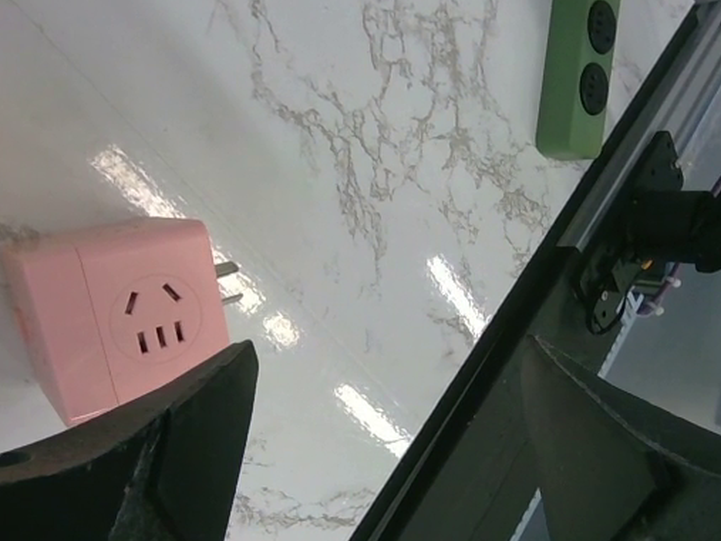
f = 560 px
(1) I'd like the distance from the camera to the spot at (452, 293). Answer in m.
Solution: 0.371 metres
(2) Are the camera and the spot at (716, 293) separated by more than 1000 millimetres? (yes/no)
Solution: no
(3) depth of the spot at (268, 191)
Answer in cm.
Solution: 28.1 centimetres
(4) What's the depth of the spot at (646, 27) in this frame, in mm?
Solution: 491 millimetres
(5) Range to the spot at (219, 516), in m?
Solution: 0.118 metres
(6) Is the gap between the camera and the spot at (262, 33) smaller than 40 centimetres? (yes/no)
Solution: yes
